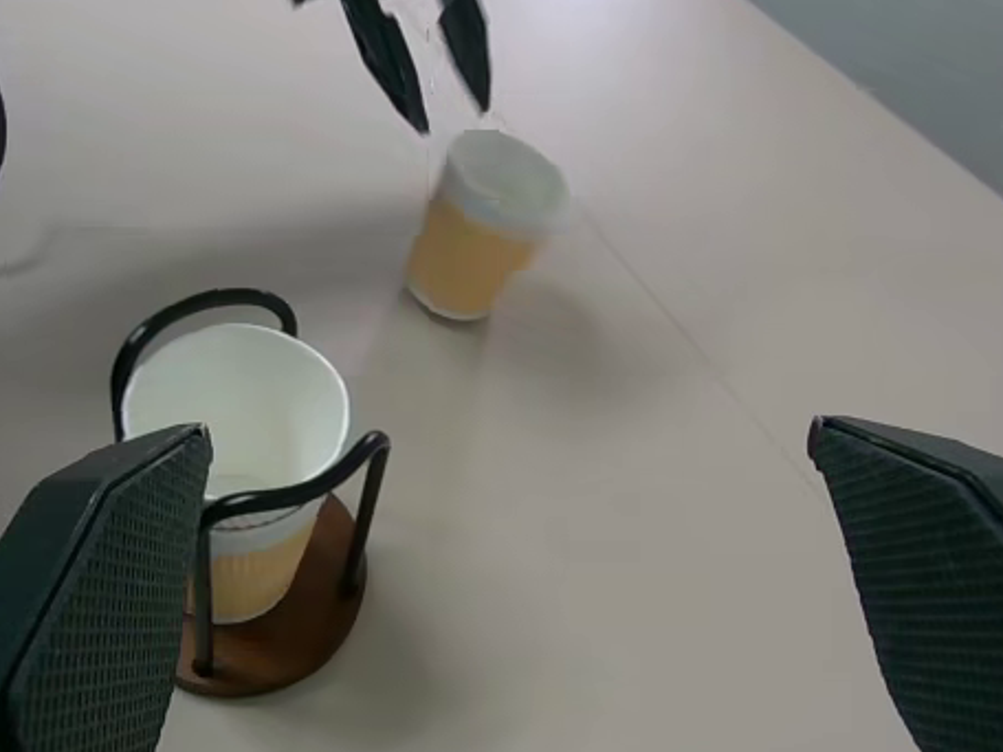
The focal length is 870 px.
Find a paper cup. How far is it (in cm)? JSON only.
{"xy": [500, 203], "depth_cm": 42.4}
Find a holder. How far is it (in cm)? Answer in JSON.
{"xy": [265, 654], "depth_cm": 33.5}
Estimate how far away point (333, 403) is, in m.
0.29
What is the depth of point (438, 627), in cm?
36.8
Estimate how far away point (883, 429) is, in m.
0.10
